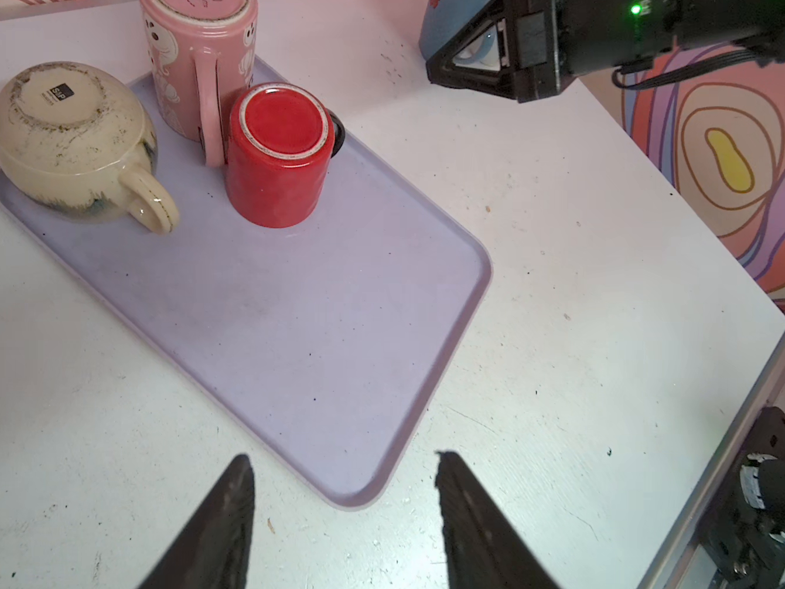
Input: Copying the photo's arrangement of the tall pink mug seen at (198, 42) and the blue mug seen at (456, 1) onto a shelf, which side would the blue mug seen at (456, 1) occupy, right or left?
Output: Right.
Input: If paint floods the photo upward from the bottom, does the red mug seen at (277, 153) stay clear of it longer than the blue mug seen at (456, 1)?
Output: No.
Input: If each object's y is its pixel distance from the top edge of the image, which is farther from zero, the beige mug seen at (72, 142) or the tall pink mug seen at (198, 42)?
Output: The beige mug.
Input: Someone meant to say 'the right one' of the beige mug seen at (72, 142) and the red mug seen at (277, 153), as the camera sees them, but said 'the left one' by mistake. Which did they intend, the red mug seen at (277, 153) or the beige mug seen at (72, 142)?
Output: The red mug.
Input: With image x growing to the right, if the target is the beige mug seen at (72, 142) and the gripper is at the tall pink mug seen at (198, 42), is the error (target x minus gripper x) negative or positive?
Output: Negative.
